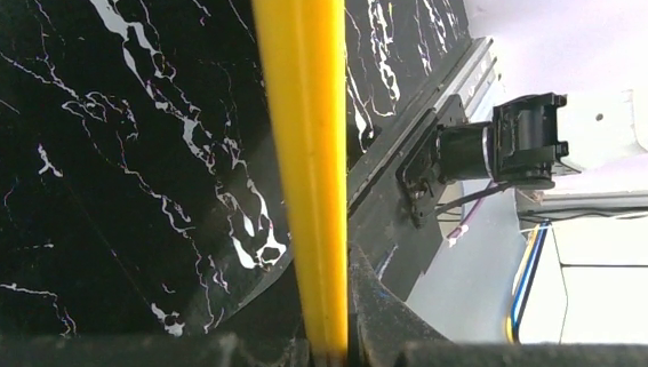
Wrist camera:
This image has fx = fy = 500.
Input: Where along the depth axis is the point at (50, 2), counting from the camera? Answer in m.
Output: roughly 0.225 m
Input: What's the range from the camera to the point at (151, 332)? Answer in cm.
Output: roughly 25.4 cm
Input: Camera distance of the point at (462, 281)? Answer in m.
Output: roughly 0.609 m
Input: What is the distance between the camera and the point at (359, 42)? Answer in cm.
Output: roughly 44.5 cm
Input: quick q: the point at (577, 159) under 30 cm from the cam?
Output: no
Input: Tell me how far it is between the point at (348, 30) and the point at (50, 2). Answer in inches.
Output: roughly 10.0 in
